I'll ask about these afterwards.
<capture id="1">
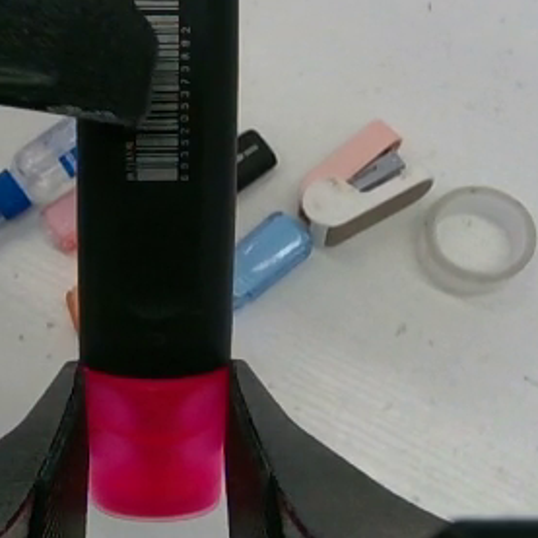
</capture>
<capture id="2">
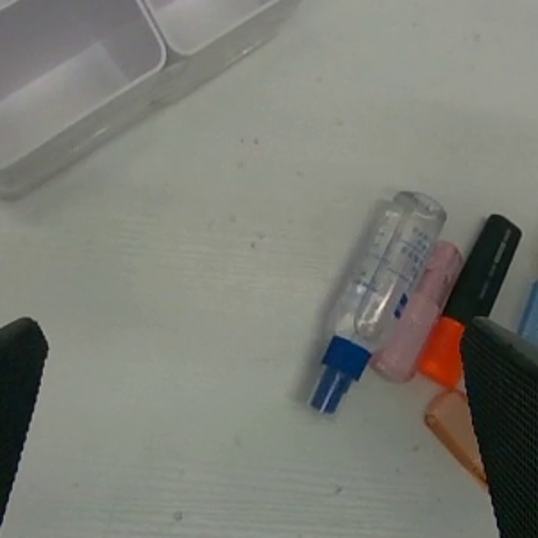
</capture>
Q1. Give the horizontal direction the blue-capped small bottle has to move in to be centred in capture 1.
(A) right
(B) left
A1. A

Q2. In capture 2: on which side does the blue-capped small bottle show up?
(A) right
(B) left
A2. A

